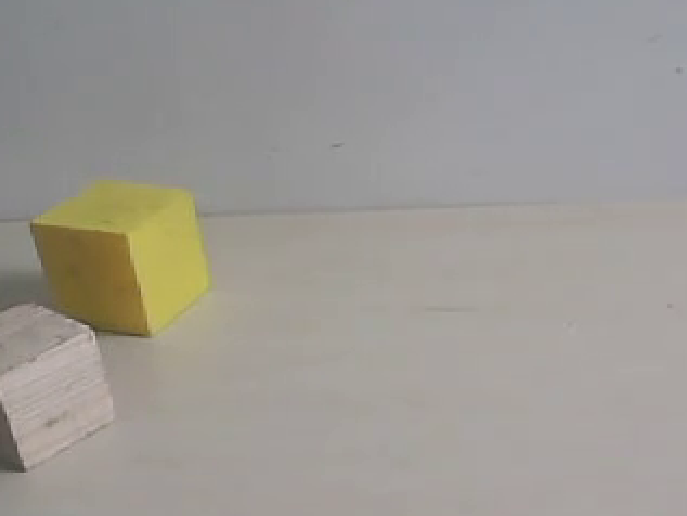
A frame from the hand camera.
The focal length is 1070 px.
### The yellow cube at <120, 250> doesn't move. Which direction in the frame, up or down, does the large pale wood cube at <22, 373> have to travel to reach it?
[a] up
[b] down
[a]

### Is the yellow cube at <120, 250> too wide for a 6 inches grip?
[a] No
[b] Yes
[a]

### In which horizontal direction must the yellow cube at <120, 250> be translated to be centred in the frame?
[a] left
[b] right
[b]

